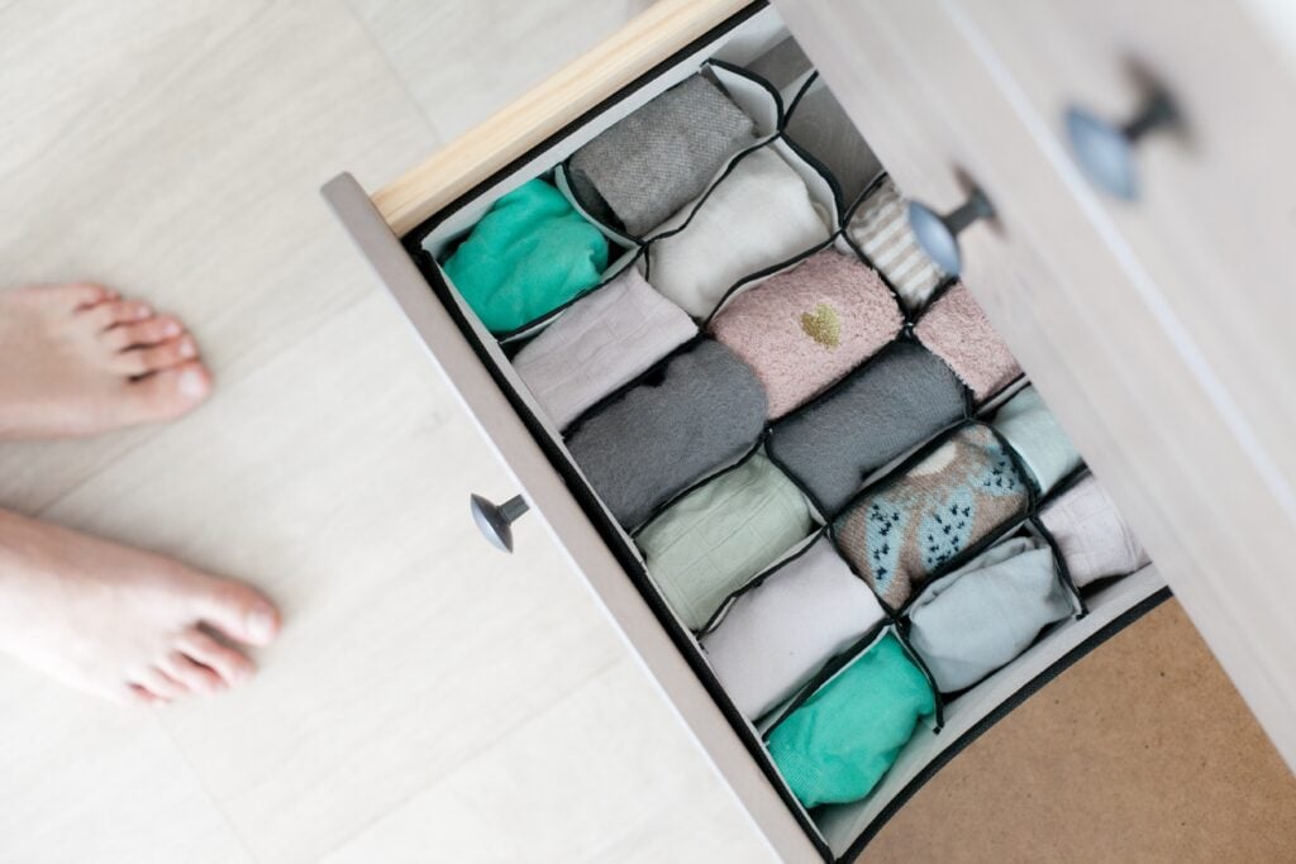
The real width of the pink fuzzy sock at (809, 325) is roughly 0.08 m.
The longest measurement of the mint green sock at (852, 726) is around 0.09 m.
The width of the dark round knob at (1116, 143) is 0.03 m.
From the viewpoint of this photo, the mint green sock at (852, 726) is 0.84 m away.
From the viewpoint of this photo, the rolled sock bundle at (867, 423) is 0.84 m away.
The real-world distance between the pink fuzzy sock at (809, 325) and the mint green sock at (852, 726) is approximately 0.20 m.
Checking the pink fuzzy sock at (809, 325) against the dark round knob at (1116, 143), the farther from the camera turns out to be the pink fuzzy sock.
